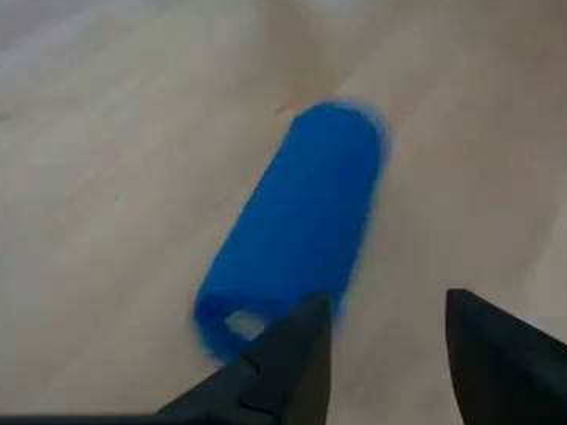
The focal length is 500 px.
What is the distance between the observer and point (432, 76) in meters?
0.29

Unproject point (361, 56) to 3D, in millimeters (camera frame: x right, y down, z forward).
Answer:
(47, -94, 302)

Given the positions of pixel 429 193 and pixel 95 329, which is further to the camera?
pixel 429 193

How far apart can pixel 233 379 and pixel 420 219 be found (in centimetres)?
17.4

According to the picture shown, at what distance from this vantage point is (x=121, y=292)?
0.21 m

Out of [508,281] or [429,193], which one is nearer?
[508,281]

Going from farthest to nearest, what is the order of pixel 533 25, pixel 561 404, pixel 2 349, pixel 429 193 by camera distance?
pixel 533 25, pixel 429 193, pixel 2 349, pixel 561 404

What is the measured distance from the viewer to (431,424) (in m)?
0.17

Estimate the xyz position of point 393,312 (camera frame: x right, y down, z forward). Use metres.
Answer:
(0.044, 0.040, 0.197)

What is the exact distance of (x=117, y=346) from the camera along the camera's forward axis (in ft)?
0.63

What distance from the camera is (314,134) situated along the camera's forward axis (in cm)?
19.9

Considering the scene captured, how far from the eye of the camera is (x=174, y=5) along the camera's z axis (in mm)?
339

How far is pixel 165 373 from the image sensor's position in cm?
18.6

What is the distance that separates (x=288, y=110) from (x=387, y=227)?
3.53 inches

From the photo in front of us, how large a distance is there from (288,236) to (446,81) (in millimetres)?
175

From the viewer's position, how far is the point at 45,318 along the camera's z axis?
0.658 ft

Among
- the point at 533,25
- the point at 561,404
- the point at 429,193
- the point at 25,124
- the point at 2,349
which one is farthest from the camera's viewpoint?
the point at 533,25

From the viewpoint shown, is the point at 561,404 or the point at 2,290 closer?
the point at 561,404

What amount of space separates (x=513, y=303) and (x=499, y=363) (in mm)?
139

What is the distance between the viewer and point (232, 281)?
0.516 feet

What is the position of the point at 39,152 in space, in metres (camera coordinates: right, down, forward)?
(-0.115, -0.028, 0.255)

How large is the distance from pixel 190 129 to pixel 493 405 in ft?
0.71
